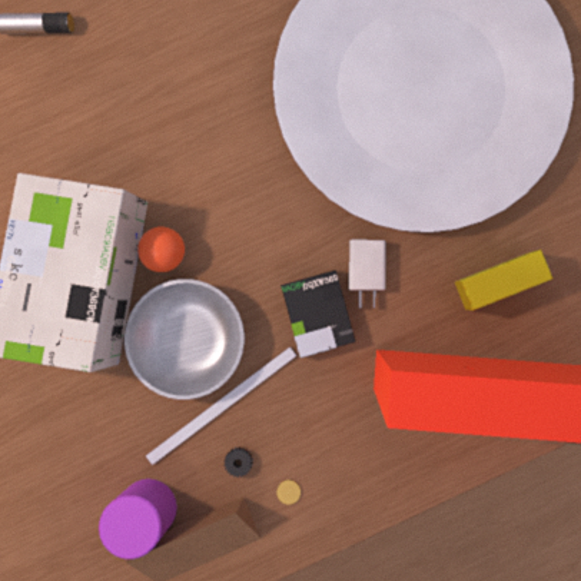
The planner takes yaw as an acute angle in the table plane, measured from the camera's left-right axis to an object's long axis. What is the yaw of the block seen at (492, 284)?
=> 21°
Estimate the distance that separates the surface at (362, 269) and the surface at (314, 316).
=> 60 mm
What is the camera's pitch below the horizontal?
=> 86°
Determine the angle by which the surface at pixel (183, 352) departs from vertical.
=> 90°
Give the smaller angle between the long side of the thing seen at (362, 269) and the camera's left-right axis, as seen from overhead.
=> 89°
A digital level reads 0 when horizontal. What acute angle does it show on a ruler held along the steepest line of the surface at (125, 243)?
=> 90°
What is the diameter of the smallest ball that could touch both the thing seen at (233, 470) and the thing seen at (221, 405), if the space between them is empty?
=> 32 mm
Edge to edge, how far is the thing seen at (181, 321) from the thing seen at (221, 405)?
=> 19 mm
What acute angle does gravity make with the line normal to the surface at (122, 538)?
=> 0°
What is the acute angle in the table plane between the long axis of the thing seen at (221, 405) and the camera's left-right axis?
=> 37°
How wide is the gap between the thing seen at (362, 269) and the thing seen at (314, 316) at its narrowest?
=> 7 mm
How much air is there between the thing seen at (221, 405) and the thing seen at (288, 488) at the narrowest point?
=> 82 mm
